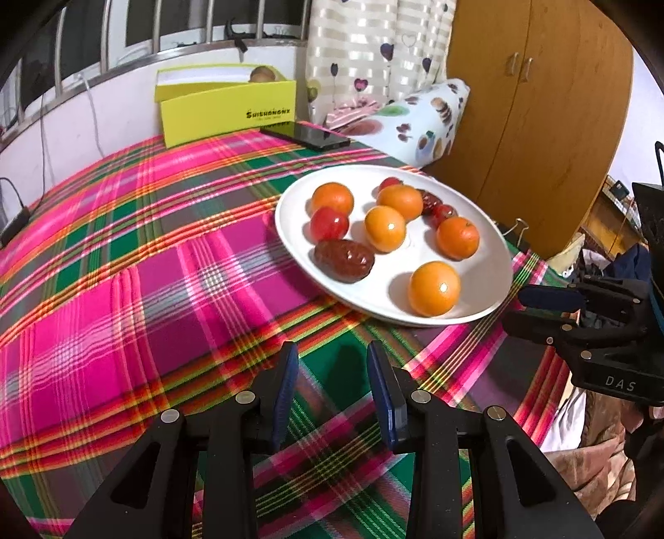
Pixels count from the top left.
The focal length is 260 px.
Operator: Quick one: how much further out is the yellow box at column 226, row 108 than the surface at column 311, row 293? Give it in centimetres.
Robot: 19.7
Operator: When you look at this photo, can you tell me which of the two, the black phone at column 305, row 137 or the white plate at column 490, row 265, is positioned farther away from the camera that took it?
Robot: black phone
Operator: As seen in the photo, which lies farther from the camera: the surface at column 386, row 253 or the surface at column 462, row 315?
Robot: surface at column 386, row 253
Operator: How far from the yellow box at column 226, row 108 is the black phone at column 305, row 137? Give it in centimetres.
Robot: 17.8
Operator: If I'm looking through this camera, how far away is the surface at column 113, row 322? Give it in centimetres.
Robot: 13.0
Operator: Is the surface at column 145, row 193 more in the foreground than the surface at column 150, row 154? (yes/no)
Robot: yes
